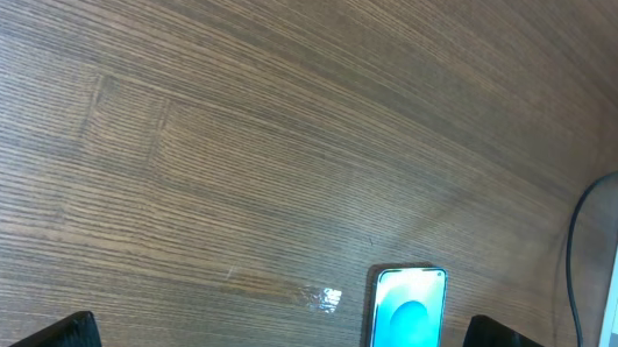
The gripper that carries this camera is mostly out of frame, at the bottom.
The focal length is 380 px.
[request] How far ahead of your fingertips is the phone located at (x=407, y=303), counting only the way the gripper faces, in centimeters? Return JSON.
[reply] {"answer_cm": 16.1}
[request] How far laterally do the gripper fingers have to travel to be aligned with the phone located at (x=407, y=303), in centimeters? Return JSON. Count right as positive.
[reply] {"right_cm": 9.5}
